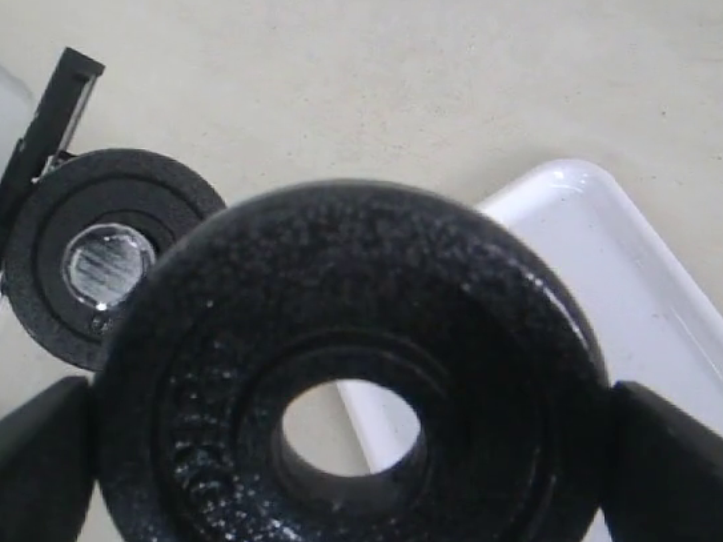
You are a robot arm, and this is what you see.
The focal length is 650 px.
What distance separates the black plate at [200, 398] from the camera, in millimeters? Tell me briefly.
I'd say 93 mm.

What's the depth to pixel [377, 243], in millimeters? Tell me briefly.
Its depth is about 89 mm.

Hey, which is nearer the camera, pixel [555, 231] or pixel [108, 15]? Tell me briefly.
Pixel [555, 231] sits closer.

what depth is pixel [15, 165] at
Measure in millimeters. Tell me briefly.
Estimated at 273 mm.

